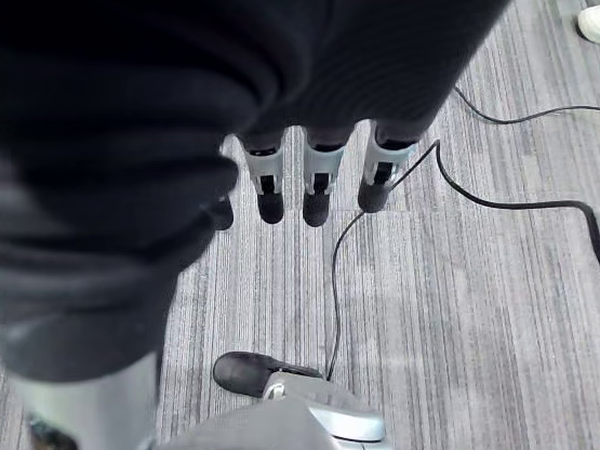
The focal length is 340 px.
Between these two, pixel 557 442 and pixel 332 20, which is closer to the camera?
pixel 332 20

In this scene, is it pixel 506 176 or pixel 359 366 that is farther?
pixel 506 176

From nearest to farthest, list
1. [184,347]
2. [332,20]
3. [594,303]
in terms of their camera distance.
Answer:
1. [332,20]
2. [184,347]
3. [594,303]

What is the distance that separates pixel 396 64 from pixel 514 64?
930 mm

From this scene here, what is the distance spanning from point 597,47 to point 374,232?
707mm

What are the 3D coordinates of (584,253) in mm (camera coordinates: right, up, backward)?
(537, -57, -697)

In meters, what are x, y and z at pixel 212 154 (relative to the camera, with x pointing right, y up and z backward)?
(-0.017, 0.013, -0.064)

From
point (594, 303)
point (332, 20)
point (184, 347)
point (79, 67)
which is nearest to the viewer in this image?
point (79, 67)

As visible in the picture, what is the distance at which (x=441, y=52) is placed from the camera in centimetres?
7.9

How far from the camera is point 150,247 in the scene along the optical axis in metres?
0.058

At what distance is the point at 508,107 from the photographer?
2.604ft

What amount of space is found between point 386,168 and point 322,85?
0.084 m

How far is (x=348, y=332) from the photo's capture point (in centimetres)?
60.8

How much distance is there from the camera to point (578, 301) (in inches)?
26.23

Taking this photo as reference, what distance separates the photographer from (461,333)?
63.1 centimetres

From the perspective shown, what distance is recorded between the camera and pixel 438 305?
642 mm

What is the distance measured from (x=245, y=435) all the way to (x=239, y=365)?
35.0cm

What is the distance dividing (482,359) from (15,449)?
0.819 meters

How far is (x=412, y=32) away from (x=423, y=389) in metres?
0.644

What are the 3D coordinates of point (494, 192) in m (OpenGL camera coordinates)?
(0.383, 0.062, -0.726)

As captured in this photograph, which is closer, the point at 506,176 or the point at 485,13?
the point at 485,13

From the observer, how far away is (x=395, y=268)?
654mm

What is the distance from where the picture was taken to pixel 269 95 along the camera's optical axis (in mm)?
72
